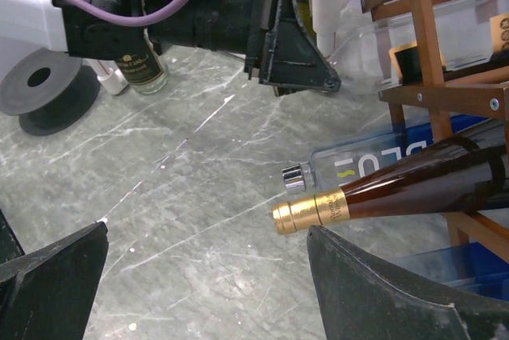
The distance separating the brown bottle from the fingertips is 8.7 inches.
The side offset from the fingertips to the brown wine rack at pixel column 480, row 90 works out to 6.9 inches right.
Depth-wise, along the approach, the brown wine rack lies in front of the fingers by 4.4 inches.
